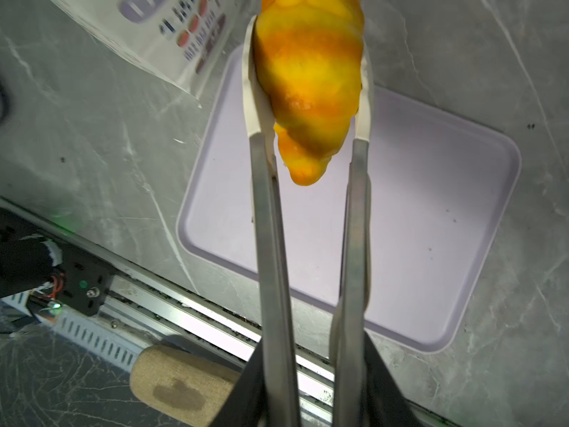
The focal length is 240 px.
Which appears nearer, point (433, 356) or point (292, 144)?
point (292, 144)

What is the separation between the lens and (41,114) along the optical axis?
1.246 feet

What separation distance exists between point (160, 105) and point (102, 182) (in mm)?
131

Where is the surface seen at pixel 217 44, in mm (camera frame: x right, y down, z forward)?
(-79, -193, 298)

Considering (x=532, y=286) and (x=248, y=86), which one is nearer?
(x=248, y=86)

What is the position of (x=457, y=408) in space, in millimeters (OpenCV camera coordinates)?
(226, 239, 293)

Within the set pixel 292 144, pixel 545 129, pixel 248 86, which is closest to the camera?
pixel 248 86

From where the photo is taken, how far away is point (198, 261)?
35.0 cm

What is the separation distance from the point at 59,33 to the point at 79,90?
0.077 metres

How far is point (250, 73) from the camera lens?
11.5 cm

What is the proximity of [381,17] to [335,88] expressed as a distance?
26.3cm

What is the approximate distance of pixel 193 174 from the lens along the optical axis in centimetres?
33.0

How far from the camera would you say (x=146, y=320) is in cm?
36.9

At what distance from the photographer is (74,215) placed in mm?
381

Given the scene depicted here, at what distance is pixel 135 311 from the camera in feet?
1.217

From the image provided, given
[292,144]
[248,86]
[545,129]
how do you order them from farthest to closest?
[545,129]
[292,144]
[248,86]

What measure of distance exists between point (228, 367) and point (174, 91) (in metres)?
0.361

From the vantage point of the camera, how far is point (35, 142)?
1.261 feet

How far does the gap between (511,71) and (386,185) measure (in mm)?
200

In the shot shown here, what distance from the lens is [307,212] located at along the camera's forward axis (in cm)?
31.3

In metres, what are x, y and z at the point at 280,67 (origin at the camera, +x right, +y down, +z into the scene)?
(-0.001, -0.066, 0.114)

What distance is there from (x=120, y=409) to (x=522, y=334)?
549mm
